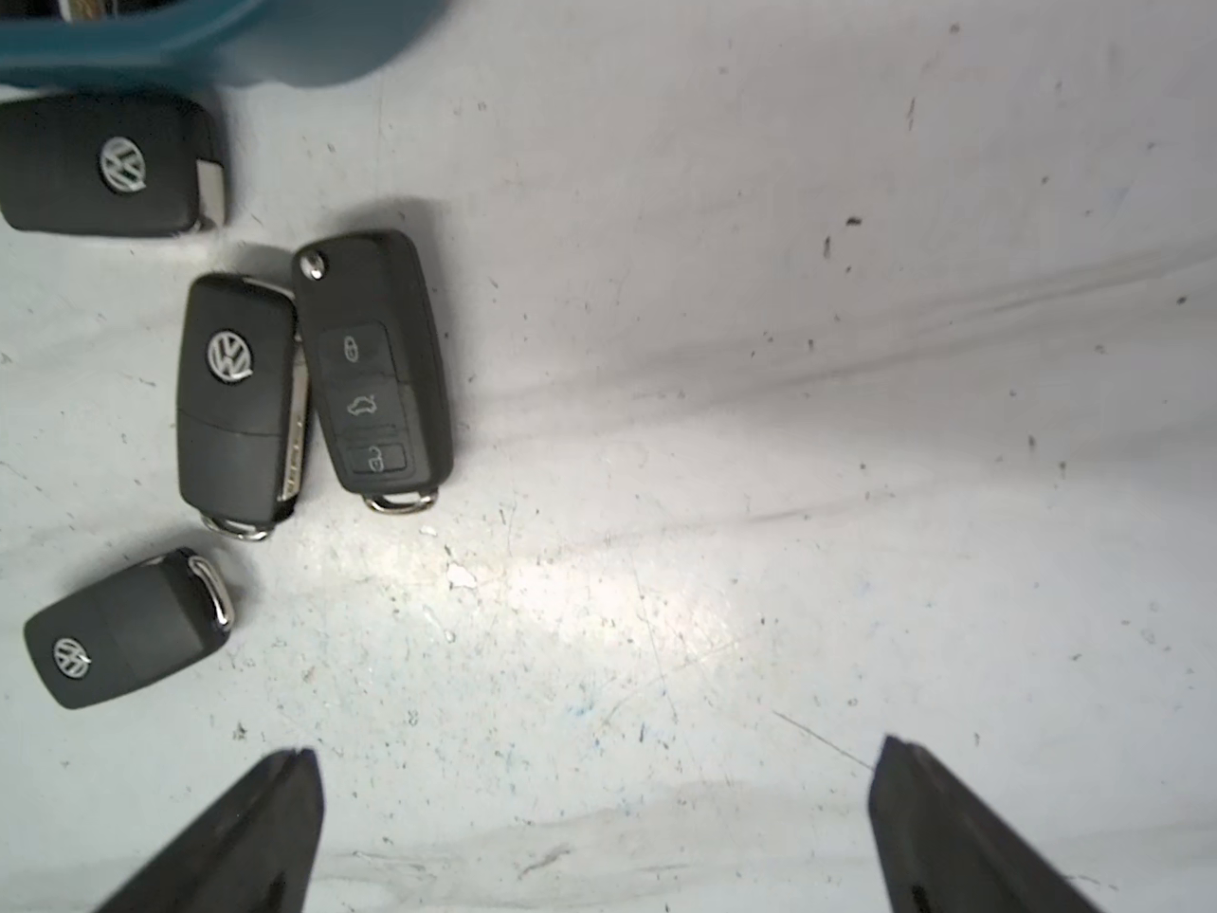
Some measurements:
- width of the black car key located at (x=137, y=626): 3.2 cm
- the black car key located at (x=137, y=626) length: 6.5 cm
